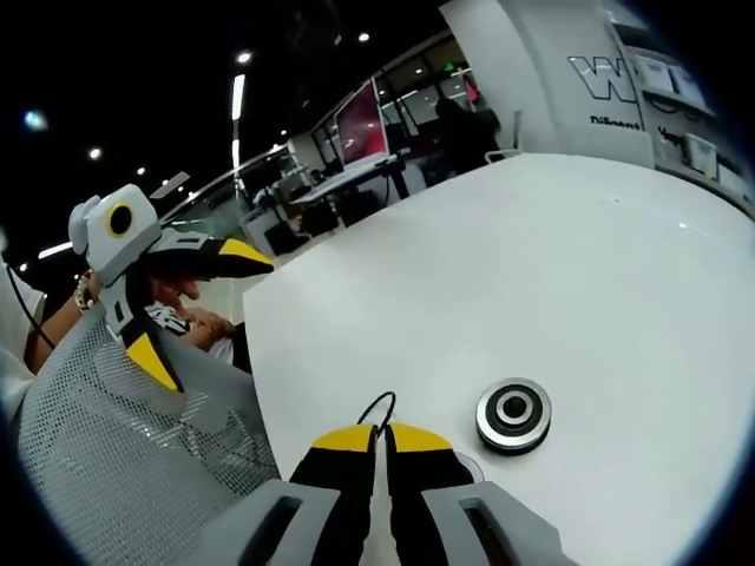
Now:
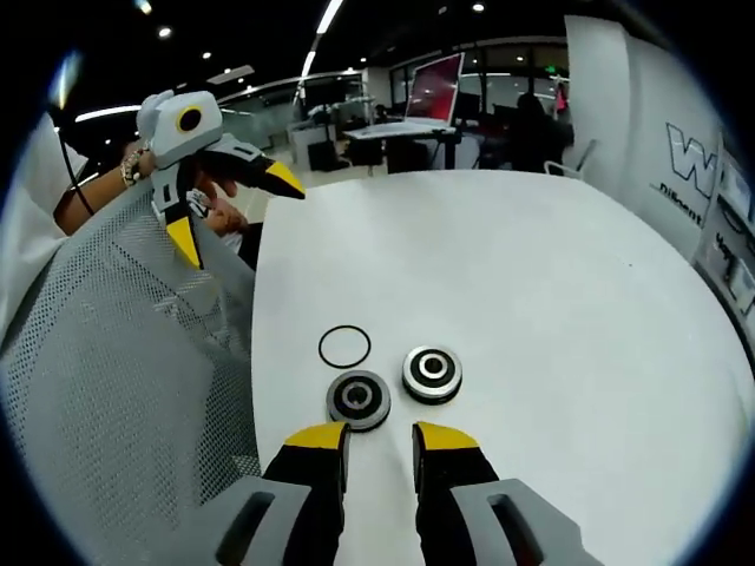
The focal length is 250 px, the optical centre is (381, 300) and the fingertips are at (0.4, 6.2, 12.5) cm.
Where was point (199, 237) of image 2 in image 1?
[170, 354]
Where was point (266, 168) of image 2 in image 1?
[217, 250]
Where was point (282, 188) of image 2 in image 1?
[243, 266]
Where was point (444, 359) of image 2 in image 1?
[525, 394]
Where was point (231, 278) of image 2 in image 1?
[227, 391]
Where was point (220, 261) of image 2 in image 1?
[207, 376]
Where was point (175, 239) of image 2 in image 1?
[139, 364]
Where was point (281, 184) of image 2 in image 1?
[240, 262]
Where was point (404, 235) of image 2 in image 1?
[394, 275]
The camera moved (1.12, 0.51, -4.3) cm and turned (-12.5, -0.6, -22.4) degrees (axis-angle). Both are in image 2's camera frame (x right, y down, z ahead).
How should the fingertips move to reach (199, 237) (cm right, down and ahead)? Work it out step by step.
Match in image 1: (170, 354)
Lens distortion: too large to triangulate
Estimated depth ~ 22.1 cm
Right of the camera ~ -20.4 cm
Down from the camera ~ -7.1 cm
Offset = (right, down, depth) - fingertips = (-20.4, -7.1, 22.1) - (0.4, 6.2, 12.5) = (-20.8, -13.3, 9.6) cm
Between the fingers? no
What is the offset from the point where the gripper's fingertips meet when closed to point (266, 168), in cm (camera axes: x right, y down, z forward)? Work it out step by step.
Match in image 1: (217, 250)
Lens distortion: too large to triangulate
Estimated depth ~ 19.1 cm
Right of the camera ~ -10.7 cm
Down from the camera ~ -12.3 cm
Offset = (right, down, depth) - fingertips = (-10.7, -12.3, 19.1) - (0.4, 6.2, 12.5) = (-11.1, -18.5, 6.6) cm
Between the fingers? no
